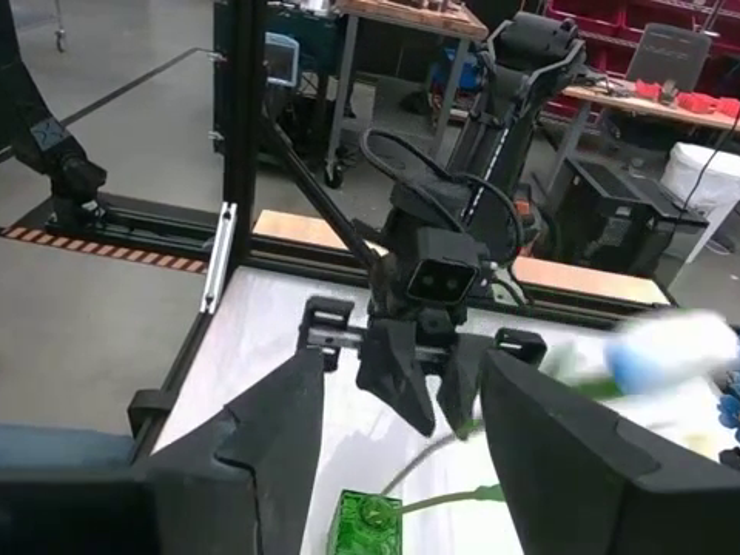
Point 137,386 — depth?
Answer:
155.4 cm
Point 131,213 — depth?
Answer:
76.6 cm
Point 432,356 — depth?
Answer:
35.2 cm
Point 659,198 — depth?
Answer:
230.6 cm
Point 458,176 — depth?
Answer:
44.5 cm
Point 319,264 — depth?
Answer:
76.3 cm
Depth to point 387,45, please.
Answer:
272.0 cm
